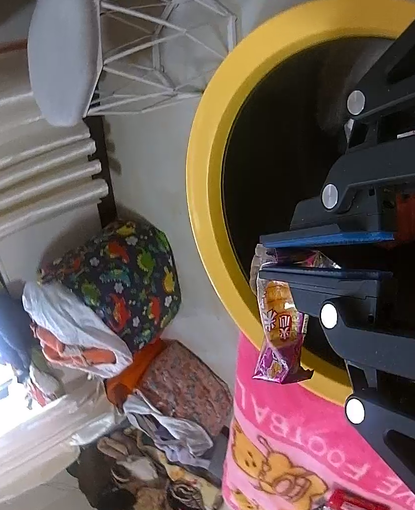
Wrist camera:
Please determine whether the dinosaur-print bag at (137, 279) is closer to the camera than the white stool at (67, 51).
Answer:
No.
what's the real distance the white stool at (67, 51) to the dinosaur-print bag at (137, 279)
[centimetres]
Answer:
84.4 cm.
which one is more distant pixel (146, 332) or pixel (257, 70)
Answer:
Pixel (146, 332).
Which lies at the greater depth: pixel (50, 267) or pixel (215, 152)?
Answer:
Pixel (50, 267).
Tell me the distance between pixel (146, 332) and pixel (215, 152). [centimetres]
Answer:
110.9 cm.
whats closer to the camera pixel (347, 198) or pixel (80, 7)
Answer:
Pixel (347, 198).
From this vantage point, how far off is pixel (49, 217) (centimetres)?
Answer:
107.4 cm.
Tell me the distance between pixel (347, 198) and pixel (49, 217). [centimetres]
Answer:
120.3 cm.
